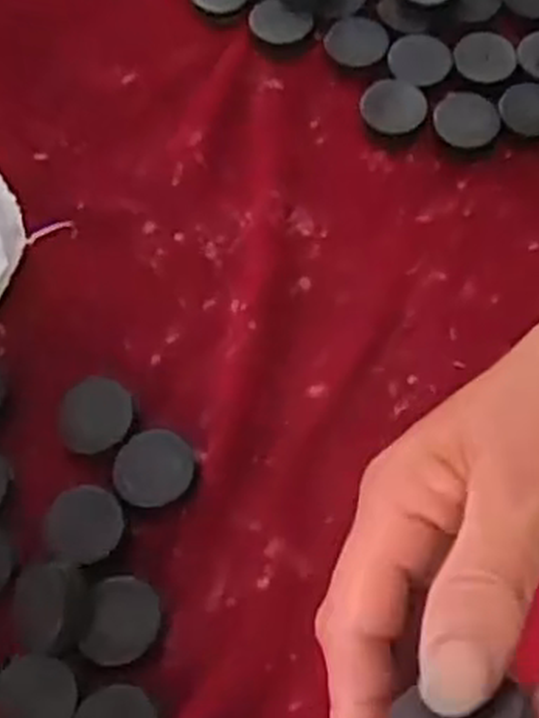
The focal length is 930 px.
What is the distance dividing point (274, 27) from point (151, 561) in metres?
0.278

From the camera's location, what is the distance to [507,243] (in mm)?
445

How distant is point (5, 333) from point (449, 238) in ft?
0.692

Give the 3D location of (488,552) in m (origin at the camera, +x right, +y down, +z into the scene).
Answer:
(0.053, 0.047, 0.220)

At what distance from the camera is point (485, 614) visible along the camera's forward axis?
216 millimetres

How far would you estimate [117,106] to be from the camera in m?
0.486

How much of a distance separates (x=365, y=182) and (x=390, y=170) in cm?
1.4

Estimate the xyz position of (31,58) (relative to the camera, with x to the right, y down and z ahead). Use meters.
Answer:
(-0.119, -0.153, 0.491)

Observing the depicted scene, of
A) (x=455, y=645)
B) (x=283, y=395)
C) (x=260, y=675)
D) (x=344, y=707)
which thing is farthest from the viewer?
(x=283, y=395)

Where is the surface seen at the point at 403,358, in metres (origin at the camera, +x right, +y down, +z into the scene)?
(0.062, 0.000, 0.427)

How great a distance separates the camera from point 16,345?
0.432m

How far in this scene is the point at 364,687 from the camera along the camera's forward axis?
23.8cm

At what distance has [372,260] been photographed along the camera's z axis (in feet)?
1.480

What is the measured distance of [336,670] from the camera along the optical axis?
241 mm

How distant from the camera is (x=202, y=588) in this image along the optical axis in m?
0.386

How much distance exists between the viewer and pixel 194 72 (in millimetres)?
492

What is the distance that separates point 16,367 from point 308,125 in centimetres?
18.5

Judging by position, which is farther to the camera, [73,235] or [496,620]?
[73,235]

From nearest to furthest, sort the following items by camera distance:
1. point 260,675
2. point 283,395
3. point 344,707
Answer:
point 344,707 < point 260,675 < point 283,395

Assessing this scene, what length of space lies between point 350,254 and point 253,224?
1.93 inches

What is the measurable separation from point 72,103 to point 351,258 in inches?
6.37

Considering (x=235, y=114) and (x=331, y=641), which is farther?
(x=235, y=114)

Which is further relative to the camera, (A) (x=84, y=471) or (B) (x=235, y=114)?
(B) (x=235, y=114)
